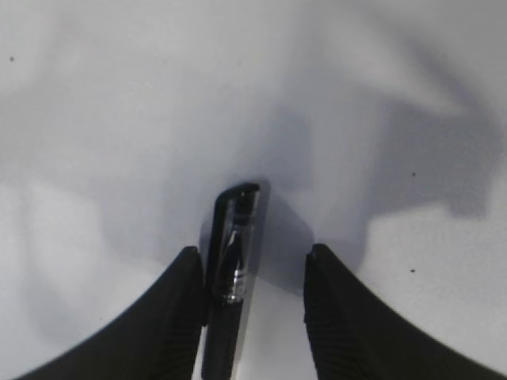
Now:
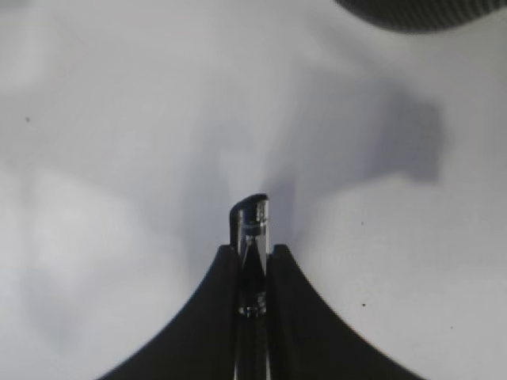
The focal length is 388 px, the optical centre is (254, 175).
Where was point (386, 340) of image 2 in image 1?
[438, 316]
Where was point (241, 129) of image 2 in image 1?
[268, 71]
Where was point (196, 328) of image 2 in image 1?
on the gripper
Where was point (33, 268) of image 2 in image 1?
[41, 236]
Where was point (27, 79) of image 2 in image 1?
[19, 19]
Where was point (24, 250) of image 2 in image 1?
[29, 217]
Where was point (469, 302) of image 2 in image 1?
out of view
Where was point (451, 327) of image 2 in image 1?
out of view
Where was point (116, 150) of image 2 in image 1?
[123, 101]
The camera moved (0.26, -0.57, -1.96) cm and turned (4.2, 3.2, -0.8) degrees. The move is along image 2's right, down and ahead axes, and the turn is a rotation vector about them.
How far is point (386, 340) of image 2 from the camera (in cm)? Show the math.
Match in image 1: (438, 316)
Lens distortion: small
Corrected for the turn = (438, 316) rotated by (-4.2, -3.2, 0.8) degrees = (415, 348)
Shift in x = 415 - 386 = 29 px
Pixels from centre = 415 - 254 = 161 px
Depth = (focal length * move right - pixels from centre * move ahead) / shift = (388 * 0.26 - 161 * (-1.96)) / 29 = (100.88 - (-315.56)) / 29 = 416.44 / 29 = 14.4 cm
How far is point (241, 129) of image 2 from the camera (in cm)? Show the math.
Match in image 1: (268, 71)
Lens distortion: small
Corrected for the turn = (268, 71) rotated by (-4.2, -3.2, 0.8) degrees = (247, 101)
Shift in y = 101 - 129 = -28 px
Pixels from centre = 101 - 175 = -74 px
Depth = (focal length * move down - pixels from centre * move ahead) / shift = (388 * (-0.57) - (-74) * (-1.96)) / (-28) = (-221.16 - 145.04) / (-28) = -366.2 / (-28) = 13.1 cm
